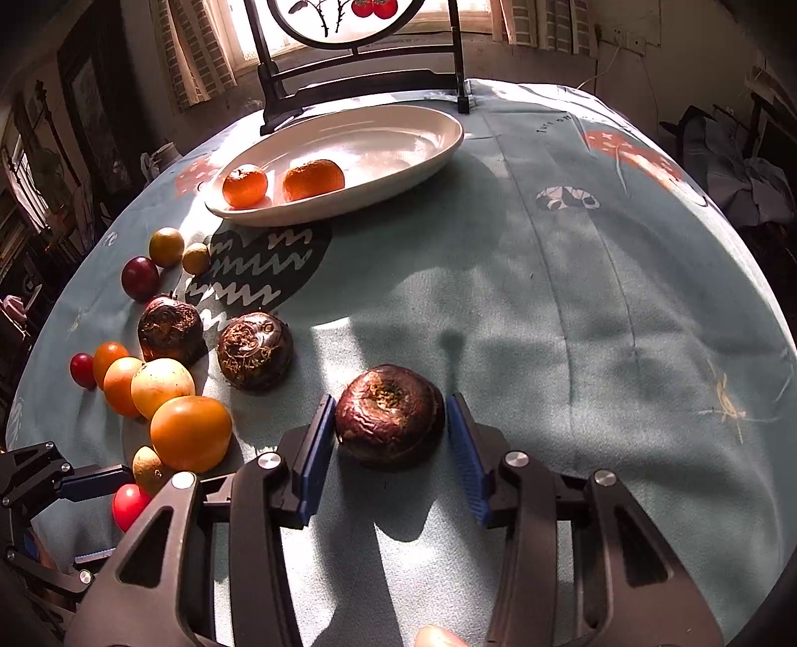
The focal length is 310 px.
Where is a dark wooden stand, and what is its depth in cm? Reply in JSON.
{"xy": [359, 85], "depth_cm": 41.1}
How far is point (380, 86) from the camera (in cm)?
40.9
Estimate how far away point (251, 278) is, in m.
0.199
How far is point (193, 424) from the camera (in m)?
0.104
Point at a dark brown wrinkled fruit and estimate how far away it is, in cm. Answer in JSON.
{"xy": [391, 413], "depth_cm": 10.7}
